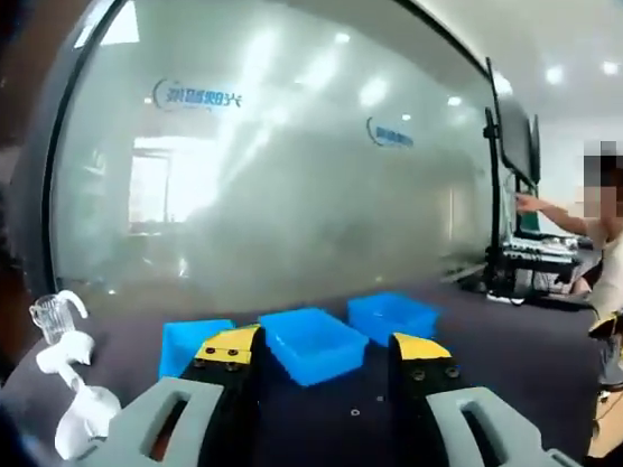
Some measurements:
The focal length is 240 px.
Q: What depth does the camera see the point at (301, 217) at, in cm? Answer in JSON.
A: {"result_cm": 62.9}
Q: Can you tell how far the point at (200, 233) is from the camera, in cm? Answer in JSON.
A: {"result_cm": 52.3}
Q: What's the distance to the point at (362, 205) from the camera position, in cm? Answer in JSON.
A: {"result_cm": 71.5}
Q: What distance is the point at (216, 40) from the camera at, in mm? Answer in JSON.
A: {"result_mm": 477}
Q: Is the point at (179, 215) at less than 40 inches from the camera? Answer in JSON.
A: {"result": true}
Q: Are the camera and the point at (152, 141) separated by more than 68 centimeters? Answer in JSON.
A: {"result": false}
